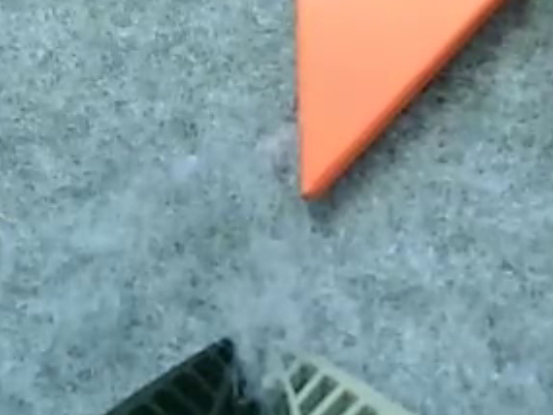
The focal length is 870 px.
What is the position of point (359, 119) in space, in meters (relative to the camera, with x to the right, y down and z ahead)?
(0.012, -0.013, 0.126)

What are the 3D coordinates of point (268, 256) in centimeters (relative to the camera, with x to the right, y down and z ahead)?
(-0.1, 0.8, 13.6)

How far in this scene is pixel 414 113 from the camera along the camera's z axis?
0.442 feet

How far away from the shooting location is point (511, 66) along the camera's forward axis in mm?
133

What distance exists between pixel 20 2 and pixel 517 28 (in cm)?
8.0

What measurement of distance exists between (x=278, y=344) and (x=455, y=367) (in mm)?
27

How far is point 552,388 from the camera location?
12.8 centimetres

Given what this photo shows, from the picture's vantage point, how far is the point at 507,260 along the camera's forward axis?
13.1 cm

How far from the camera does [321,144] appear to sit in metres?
0.127

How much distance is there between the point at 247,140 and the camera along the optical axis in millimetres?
139

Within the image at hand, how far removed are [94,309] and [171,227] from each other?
0.059 feet

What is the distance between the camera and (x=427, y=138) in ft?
0.440

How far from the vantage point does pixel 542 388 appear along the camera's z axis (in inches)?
5.05

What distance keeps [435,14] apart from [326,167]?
0.027m

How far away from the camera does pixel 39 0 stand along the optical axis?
14.6 cm

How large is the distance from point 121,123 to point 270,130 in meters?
0.024

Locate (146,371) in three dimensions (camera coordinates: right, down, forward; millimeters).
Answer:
(-20, 26, 137)
